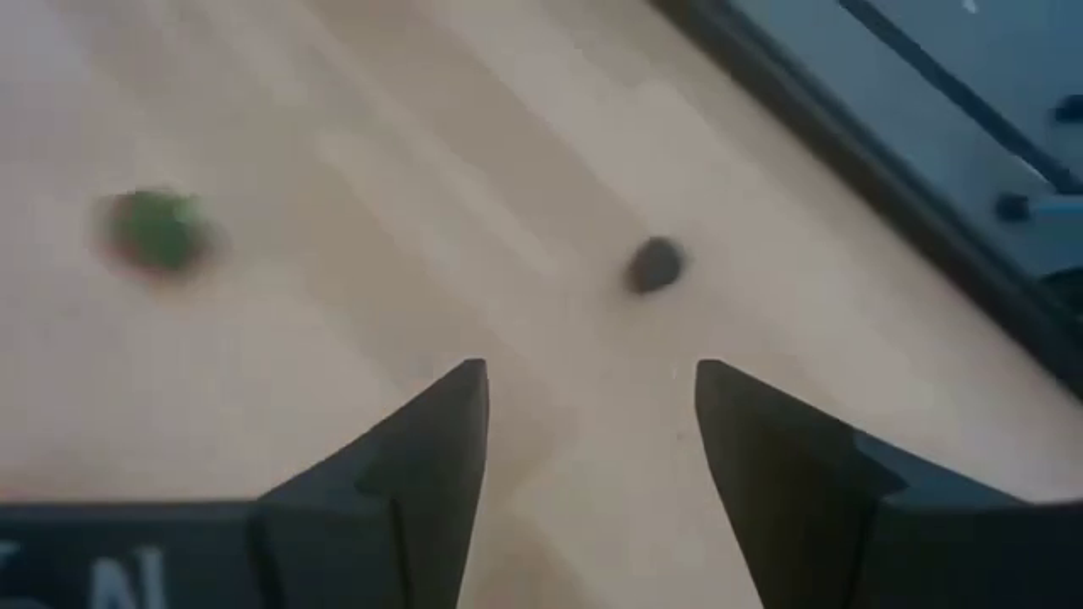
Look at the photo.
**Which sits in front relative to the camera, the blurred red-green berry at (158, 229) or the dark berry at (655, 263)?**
The blurred red-green berry.

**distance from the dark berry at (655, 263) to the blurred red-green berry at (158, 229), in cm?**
21.1 cm.

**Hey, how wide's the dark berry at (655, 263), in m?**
0.032 m.

